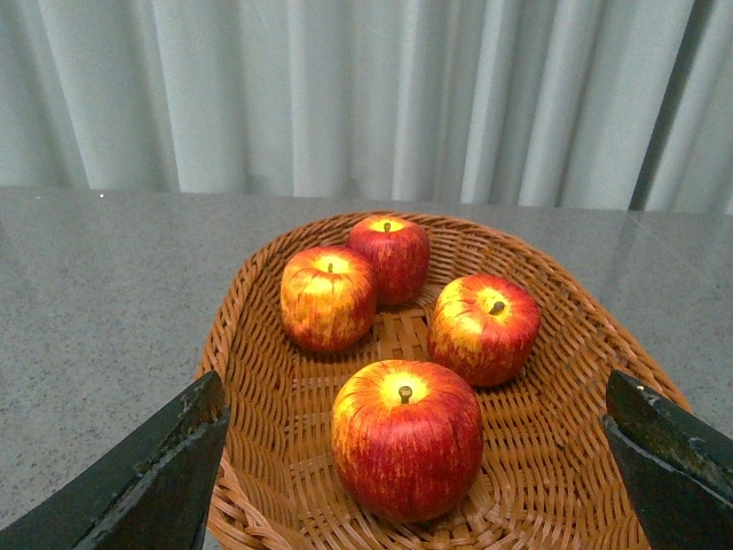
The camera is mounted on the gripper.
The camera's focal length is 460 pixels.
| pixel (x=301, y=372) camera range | 0.313 m. |
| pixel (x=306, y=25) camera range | 0.547 m. |
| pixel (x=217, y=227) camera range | 0.554 m. |
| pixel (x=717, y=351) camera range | 0.367 m. |
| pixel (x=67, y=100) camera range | 0.601 m. |
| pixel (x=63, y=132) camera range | 0.663 m. |
